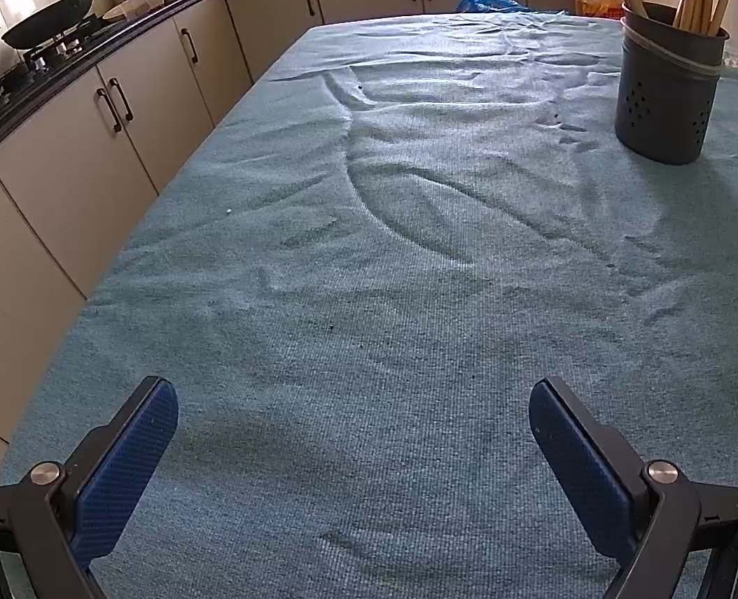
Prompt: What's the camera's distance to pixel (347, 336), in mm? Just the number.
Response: 195

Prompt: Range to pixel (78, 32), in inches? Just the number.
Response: 34.7

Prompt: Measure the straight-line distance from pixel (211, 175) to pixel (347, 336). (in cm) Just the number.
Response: 19.4

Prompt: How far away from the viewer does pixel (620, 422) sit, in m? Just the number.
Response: 0.146

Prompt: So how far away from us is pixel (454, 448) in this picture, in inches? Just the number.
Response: 6.0

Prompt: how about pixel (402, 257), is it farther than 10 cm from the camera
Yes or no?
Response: Yes

